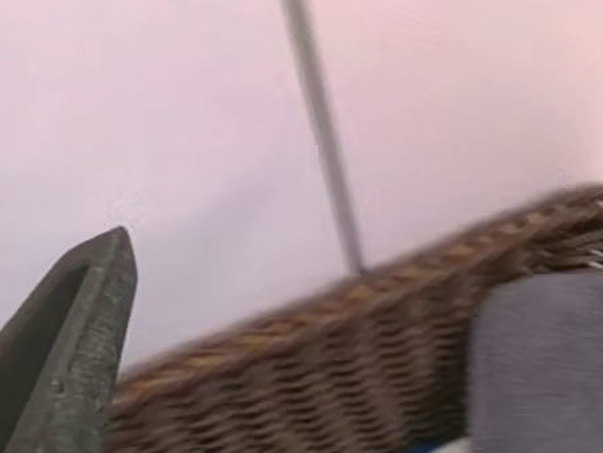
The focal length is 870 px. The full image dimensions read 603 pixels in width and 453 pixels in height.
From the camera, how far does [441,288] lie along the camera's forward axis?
329mm

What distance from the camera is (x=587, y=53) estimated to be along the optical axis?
0.30 m

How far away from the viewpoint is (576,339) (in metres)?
0.29

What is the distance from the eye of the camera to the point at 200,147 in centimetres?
27.0

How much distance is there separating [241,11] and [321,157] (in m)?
0.06

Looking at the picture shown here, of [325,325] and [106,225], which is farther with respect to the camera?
[325,325]

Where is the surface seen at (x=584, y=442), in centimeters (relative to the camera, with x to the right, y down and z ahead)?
(9.3, 7.1, 27.4)

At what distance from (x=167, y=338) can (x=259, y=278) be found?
0.04m

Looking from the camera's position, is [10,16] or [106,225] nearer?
[10,16]

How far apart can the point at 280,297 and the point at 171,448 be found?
0.236ft

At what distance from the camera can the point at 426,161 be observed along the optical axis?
30.5 centimetres

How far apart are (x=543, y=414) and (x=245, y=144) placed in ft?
0.43

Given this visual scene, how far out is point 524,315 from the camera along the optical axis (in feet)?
0.99

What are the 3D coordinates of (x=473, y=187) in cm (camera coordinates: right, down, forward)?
(6.5, -1.4, 32.1)

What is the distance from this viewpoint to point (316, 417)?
1.150 feet

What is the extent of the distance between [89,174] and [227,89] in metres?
0.05

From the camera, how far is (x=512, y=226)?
0.33 metres

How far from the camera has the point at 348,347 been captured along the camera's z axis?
33.1cm

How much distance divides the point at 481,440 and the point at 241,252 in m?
0.10

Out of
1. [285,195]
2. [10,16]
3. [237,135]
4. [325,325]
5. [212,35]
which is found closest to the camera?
[10,16]

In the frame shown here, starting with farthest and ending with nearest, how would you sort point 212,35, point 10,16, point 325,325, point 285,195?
point 325,325
point 285,195
point 212,35
point 10,16

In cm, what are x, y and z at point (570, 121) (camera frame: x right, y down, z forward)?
(9.9, -3.8, 31.5)

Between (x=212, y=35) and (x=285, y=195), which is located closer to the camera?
(x=212, y=35)
